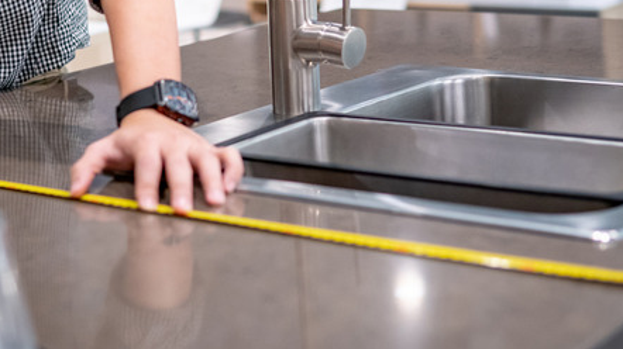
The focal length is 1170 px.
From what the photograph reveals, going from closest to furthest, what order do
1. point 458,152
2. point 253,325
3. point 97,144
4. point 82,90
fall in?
1. point 253,325
2. point 97,144
3. point 458,152
4. point 82,90

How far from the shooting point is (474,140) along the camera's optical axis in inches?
46.3

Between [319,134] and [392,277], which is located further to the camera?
[319,134]

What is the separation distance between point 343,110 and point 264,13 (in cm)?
369

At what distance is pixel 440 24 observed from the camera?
1822mm

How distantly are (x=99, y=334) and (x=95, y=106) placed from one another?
66 centimetres

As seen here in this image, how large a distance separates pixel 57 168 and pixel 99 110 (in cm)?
25

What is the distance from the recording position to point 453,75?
4.77 feet

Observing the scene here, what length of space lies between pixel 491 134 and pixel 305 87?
218 mm

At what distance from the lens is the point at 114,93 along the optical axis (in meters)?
1.39

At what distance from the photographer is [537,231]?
2.80ft

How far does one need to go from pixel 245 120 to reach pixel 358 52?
14 centimetres

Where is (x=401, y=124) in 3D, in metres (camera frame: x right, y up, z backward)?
(0.09, 0.05, -1.21)

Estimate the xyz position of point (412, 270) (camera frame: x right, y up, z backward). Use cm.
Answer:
(7, -6, -79)

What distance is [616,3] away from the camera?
425 centimetres

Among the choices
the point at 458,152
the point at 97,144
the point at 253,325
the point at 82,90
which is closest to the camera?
the point at 253,325

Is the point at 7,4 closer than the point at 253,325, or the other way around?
the point at 253,325

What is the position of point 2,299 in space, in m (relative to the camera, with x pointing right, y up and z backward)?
(-0.13, -0.05, -0.48)

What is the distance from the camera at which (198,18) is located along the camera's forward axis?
4.33 m

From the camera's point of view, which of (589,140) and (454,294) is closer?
(454,294)

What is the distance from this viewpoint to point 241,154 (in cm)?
112

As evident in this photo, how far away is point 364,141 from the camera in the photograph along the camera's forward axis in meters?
1.24

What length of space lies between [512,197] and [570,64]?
559 millimetres
